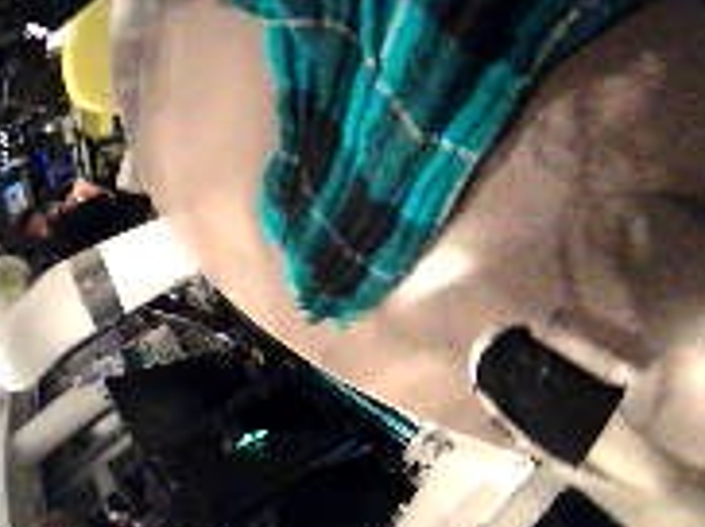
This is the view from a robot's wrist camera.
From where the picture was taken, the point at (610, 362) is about 6 centimeters away.
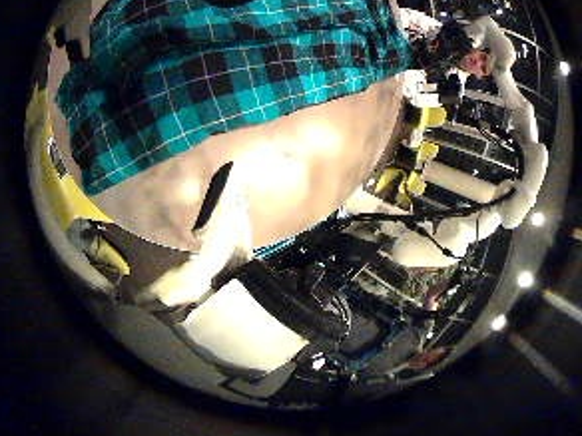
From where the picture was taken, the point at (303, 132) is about 21 centimeters away.
